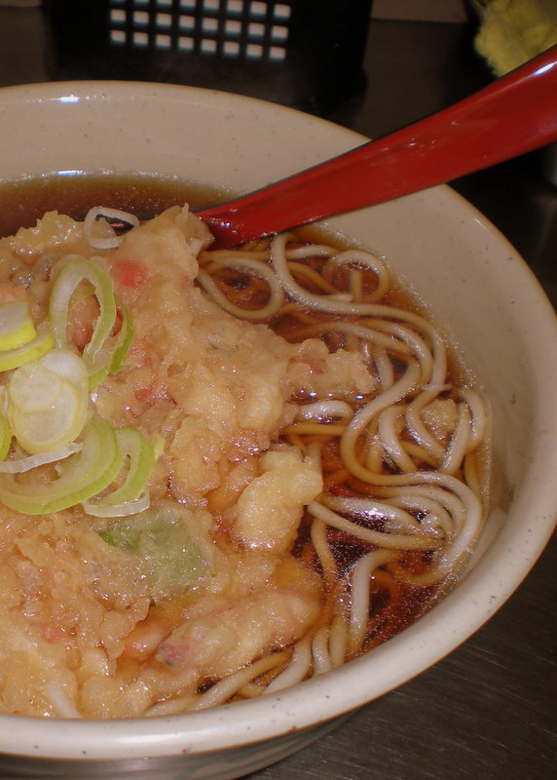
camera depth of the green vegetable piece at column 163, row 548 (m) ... 0.29
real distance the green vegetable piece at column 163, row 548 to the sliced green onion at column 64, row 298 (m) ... 0.07
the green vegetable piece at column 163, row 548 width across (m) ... 0.02
